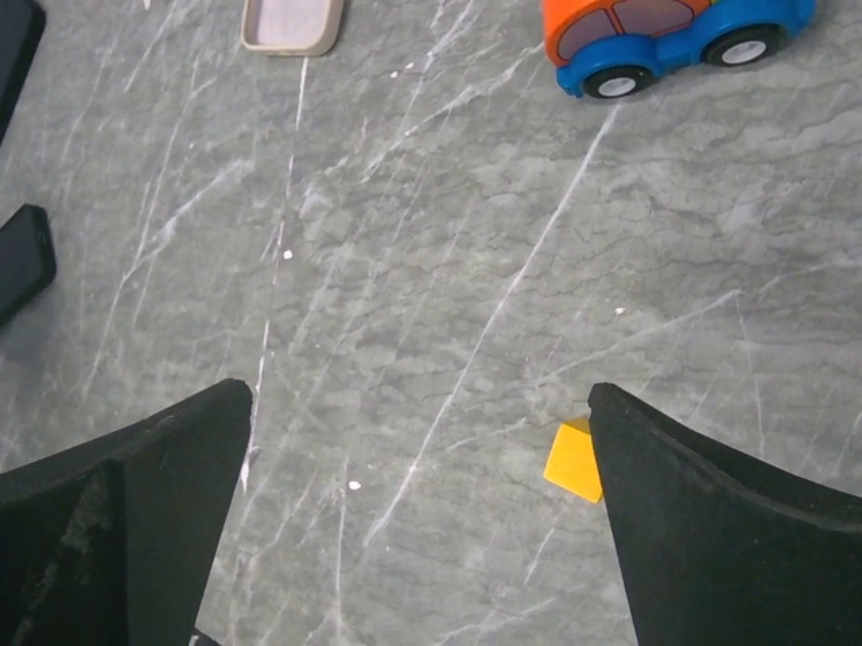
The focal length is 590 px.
The camera sees the shiny plastic car near (x=666, y=42) at a depth of 22.7 centimetres.
With respect to the fingers, the shiny plastic car near (x=666, y=42) is located on the right.
